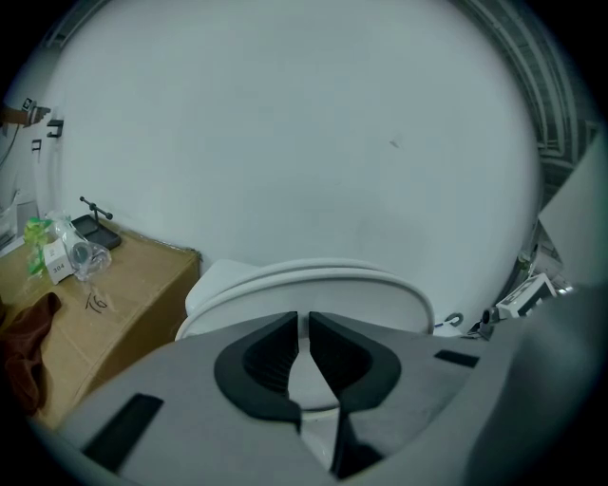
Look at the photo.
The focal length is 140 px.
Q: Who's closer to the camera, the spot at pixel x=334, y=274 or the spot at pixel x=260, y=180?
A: The spot at pixel x=334, y=274.
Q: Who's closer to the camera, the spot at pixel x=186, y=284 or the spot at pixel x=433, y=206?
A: The spot at pixel x=186, y=284.
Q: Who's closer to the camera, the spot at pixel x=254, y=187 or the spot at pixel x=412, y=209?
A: The spot at pixel x=254, y=187.
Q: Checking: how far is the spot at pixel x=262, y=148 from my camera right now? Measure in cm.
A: 25.9 centimetres.
